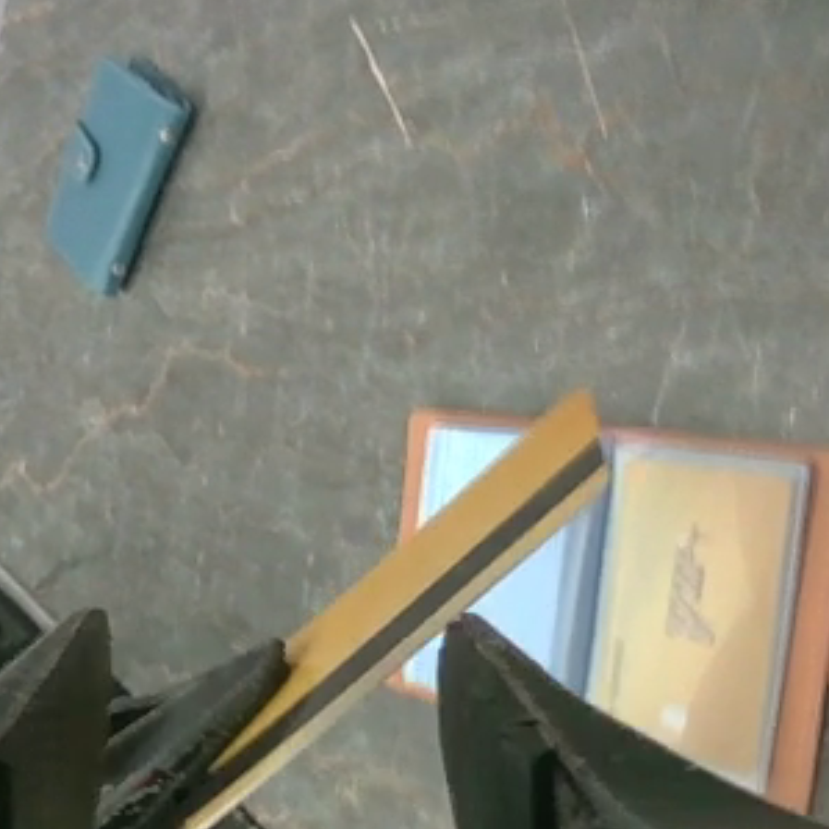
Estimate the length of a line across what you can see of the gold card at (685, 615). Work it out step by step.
True size ≈ 5.6 cm
Edges: (600, 606), (787, 627)
Size in the image = sqrt((787 - 600)^2 + (627 - 606)^2) = 188 px
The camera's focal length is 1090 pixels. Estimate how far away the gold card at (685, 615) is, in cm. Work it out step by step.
Depth = focal length * true size / size in the image = 1090 * 5.6 / 188 = 32.5 cm
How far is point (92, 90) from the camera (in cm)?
56.8
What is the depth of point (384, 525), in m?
0.424
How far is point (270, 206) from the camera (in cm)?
48.3
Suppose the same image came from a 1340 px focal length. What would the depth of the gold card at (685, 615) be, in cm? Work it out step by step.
Depth = focal length * true size / size in the image = 1340 * 5.6 / 188 = 39.9 cm
